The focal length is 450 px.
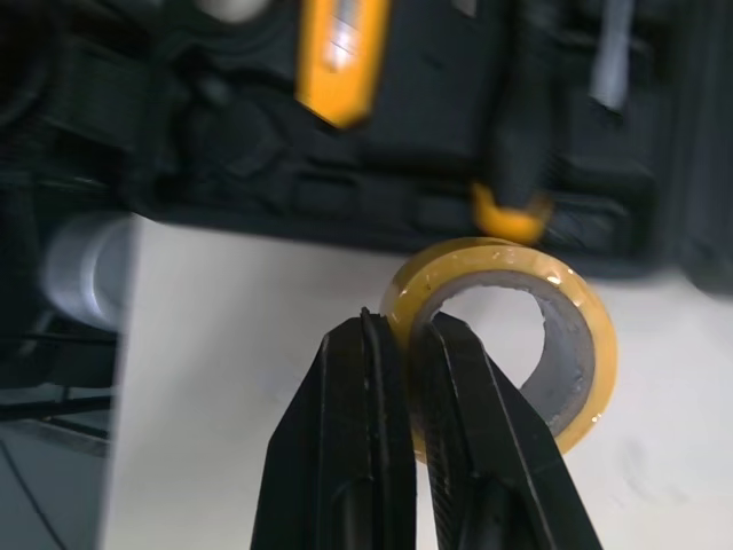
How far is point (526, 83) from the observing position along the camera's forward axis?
0.480ft

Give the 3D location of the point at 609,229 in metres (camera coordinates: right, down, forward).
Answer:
(0.083, -0.015, 0.150)

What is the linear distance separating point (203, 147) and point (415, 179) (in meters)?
0.082

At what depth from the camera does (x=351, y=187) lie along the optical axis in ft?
0.539

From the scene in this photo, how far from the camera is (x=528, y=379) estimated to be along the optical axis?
10.7 centimetres

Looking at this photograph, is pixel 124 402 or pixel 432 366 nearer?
pixel 432 366

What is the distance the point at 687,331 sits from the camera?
0.500 ft

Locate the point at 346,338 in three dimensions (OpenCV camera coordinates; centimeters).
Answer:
(-0.3, 1.2, 8.2)

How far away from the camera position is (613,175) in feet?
0.483

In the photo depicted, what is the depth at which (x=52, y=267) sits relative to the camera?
315 millimetres

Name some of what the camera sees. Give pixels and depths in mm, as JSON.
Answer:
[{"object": "yellow-ended screwdriver", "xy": [509, 211], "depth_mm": 147}, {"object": "yellow tape roll", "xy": [521, 262], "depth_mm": 87}, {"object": "open black tool case", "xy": [206, 138], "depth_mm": 171}, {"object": "yellow utility knife", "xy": [338, 57], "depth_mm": 158}]

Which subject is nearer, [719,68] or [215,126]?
[719,68]

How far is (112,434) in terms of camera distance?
0.186 m

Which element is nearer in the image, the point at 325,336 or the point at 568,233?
the point at 325,336

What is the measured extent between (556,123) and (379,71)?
0.207 feet

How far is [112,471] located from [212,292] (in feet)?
0.287

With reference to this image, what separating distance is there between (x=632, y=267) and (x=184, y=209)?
15.4cm

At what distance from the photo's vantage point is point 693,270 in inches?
5.85
